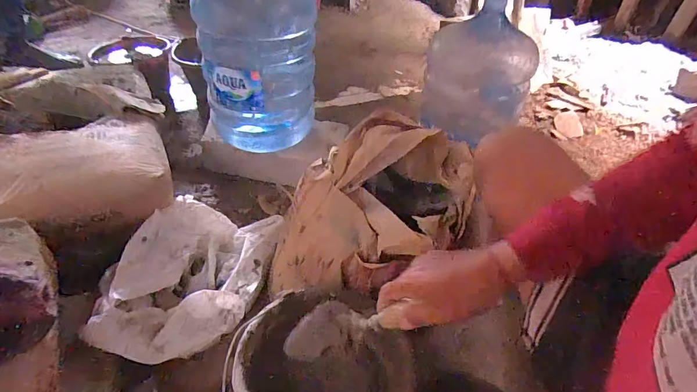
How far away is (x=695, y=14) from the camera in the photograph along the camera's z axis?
5.069 ft

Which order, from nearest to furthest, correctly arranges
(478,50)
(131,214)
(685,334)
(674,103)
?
(685,334)
(131,214)
(478,50)
(674,103)

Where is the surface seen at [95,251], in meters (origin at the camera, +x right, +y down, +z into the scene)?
(-0.413, 0.091, 0.653)

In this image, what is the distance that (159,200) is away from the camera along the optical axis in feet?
2.379

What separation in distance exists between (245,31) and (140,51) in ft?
2.468

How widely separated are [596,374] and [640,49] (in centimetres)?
170.7

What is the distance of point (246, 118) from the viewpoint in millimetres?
887

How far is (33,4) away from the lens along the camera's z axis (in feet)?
4.962

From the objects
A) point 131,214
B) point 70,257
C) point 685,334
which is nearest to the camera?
point 685,334

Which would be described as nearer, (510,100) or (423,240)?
(423,240)

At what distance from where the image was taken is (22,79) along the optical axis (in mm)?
883

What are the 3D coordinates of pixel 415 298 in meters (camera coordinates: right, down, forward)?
(0.075, 0.117, 0.453)

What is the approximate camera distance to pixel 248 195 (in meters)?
0.970

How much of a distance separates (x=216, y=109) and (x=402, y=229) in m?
0.550

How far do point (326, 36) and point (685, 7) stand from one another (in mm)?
1422

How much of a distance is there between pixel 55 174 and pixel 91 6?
1344 mm

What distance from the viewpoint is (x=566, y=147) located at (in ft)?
4.118

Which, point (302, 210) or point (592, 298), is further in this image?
point (302, 210)

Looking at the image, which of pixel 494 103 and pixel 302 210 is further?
pixel 494 103

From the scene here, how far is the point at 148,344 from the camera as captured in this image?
59.3 cm

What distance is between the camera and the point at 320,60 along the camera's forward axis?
1421 mm

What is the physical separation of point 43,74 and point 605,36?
2066 millimetres

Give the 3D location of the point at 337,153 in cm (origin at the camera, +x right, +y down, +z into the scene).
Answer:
(-1.9, -7.4, 69.3)
